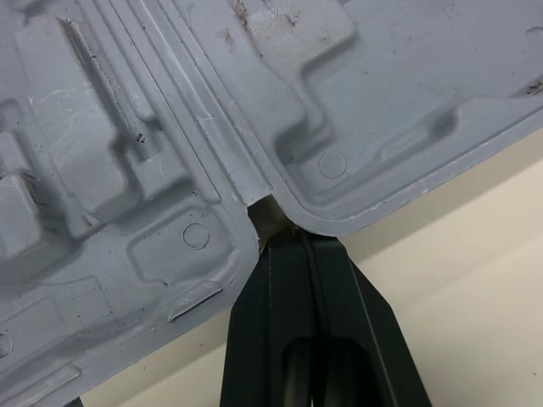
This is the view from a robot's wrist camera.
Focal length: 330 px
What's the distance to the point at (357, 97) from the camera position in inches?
4.0 in
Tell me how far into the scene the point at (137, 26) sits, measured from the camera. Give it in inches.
3.9 in
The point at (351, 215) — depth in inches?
3.3 in
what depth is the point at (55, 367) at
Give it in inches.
3.5 in
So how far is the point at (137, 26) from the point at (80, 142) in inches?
1.6 in
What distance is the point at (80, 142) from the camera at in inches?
3.8 in
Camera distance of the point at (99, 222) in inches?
4.0 in
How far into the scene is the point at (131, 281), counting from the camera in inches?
3.9 in
